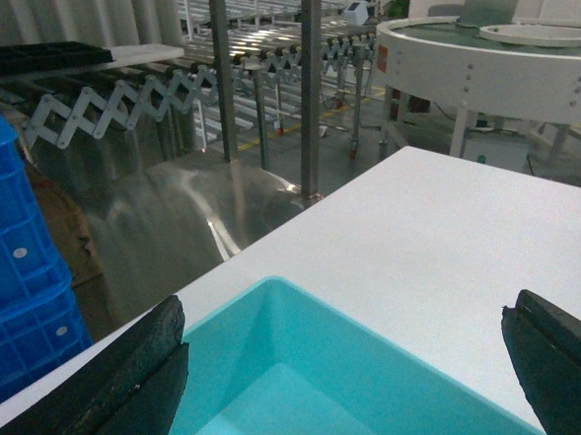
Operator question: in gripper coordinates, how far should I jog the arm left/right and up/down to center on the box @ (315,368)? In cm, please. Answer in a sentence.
Aligning the claw with the box @ (315,368) in the gripper frame takes 0.8 cm to the left and 22.1 cm down.
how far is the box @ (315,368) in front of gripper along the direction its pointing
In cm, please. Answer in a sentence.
The remaining forward travel before the fingers are even with the box @ (315,368) is 15.2 cm.
